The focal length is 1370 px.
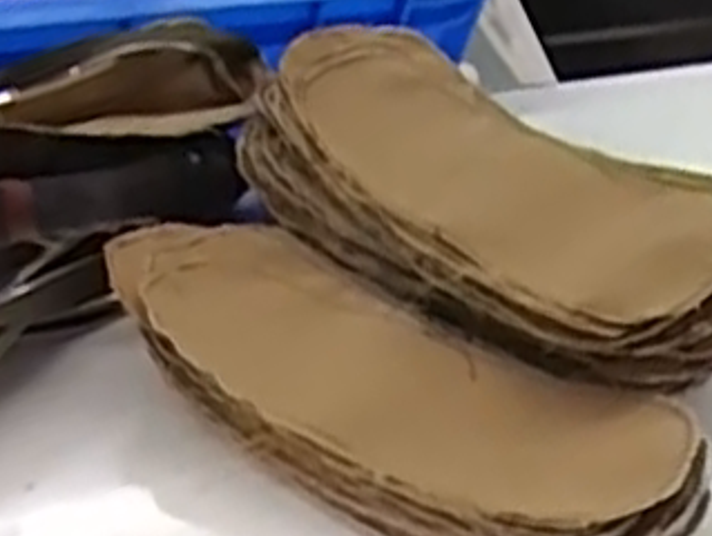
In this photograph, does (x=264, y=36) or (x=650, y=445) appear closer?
(x=650, y=445)

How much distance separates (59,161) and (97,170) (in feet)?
0.053

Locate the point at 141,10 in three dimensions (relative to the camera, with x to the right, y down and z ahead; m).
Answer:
(-0.092, -0.111, 0.580)

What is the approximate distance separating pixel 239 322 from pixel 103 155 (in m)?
0.080

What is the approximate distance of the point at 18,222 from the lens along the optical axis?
0.464 meters

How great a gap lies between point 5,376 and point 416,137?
177mm

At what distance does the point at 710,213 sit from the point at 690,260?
29mm

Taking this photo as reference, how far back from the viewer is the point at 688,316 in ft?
1.434

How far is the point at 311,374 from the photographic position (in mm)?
462

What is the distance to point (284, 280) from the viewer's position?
1.639 ft

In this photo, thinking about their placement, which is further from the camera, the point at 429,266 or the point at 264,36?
the point at 264,36

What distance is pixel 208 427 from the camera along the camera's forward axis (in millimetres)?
461

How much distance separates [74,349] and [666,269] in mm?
211

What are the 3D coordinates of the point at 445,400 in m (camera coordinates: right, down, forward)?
(0.029, 0.044, 0.457)

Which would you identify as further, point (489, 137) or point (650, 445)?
point (489, 137)

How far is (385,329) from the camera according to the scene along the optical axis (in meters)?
0.477

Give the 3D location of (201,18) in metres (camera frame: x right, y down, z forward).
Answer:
(-0.066, -0.106, 0.577)

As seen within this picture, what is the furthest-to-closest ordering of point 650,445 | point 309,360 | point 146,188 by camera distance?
1. point 146,188
2. point 309,360
3. point 650,445

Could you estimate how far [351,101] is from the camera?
1.761 feet

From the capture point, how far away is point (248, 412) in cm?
44.6

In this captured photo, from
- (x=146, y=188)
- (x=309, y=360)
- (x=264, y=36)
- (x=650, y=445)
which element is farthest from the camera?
(x=264, y=36)

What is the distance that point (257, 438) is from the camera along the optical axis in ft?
1.471

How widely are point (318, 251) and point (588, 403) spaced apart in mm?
118
